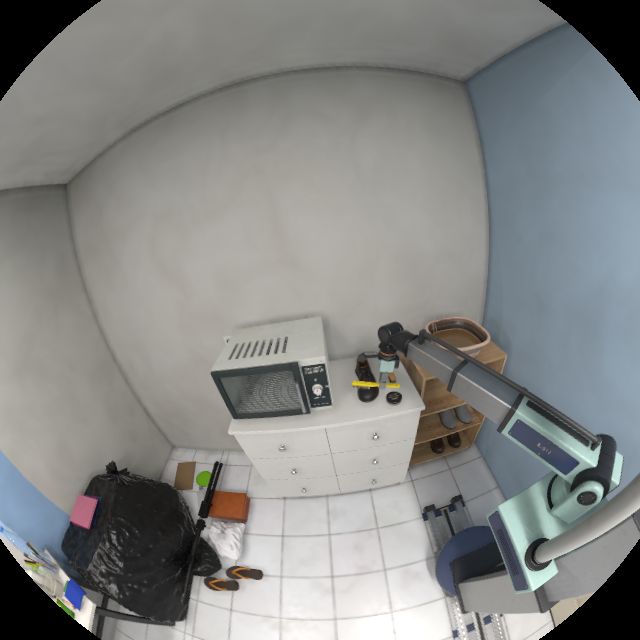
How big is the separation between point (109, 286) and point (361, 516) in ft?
7.326

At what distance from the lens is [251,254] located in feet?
3.561

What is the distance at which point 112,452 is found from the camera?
1020mm

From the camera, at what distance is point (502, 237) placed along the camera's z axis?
3.099 feet

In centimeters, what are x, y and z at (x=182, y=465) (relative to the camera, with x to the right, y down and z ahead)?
(-124.0, 131.2, 156.3)

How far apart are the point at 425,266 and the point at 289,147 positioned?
91.2 centimetres

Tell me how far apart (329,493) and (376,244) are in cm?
154.6

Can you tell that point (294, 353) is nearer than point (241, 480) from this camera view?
Yes

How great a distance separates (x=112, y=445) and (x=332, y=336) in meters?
1.807

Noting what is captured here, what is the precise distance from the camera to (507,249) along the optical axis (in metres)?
0.929

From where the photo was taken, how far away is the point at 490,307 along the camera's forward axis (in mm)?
1182

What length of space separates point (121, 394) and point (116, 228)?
4.062ft

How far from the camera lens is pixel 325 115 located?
31.77 inches

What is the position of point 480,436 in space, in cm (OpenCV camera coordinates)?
(121.1, 87.9, 131.7)

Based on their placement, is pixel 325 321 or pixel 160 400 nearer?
pixel 325 321

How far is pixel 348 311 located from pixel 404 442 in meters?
0.756

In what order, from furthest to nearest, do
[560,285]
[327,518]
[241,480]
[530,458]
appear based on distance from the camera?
1. [241,480]
2. [327,518]
3. [530,458]
4. [560,285]

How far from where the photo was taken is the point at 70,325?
0.912m

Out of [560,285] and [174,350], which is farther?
[174,350]

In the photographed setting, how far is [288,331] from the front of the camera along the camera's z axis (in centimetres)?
110.8

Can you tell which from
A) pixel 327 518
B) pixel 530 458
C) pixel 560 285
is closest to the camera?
pixel 560 285

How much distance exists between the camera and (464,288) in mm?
1193

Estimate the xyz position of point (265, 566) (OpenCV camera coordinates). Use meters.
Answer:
(-0.333, 1.508, 0.824)
